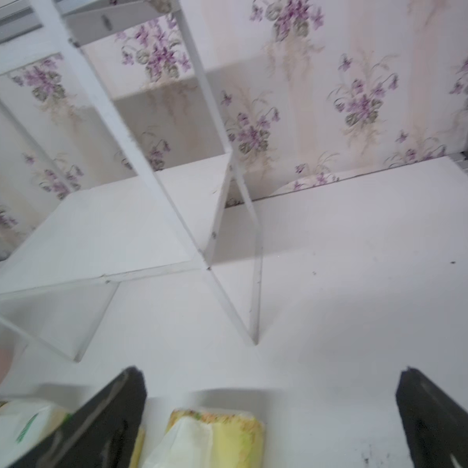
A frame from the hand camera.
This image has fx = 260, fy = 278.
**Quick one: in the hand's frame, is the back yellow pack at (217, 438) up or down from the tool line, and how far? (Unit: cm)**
Move the gripper 18cm down.

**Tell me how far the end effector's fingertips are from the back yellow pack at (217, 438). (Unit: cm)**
That's about 20cm.

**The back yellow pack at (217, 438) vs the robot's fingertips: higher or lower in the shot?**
In the shot, the back yellow pack at (217, 438) appears lower than the robot's fingertips.

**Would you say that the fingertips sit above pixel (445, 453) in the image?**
Yes.

